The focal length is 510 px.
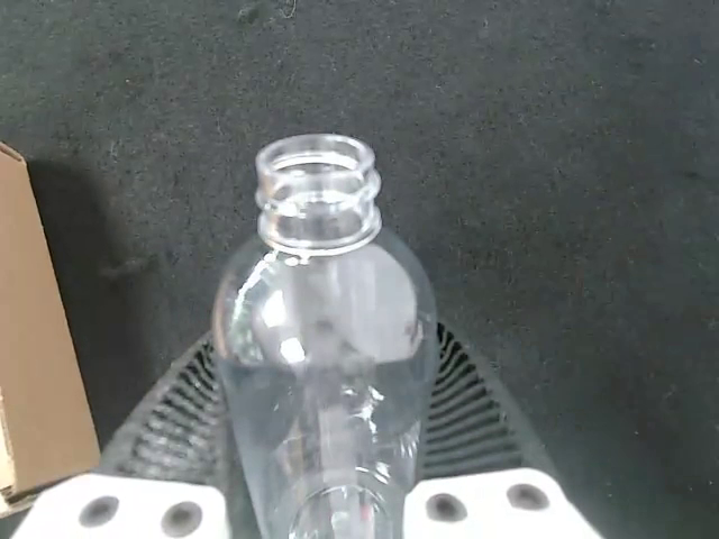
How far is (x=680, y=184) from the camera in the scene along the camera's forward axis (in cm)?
19.5

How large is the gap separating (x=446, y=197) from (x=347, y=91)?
6.6 cm

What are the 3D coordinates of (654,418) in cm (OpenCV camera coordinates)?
(10.7, 5.5, 18.2)

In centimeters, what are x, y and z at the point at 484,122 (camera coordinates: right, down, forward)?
(5.5, -5.9, 21.4)

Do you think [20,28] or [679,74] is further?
[20,28]

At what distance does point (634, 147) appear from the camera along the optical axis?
0.659 feet

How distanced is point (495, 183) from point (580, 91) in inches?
2.04

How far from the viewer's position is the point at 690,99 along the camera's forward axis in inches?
7.93

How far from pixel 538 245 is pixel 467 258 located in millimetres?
27

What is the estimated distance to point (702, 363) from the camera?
0.600ft

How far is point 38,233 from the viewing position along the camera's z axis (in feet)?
0.758

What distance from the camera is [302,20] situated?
0.239 m

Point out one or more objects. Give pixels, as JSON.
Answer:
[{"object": "clear bottle", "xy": [320, 326]}]

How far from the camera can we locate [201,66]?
242 mm

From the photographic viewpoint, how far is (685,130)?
0.199 meters

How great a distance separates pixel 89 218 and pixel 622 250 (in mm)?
226
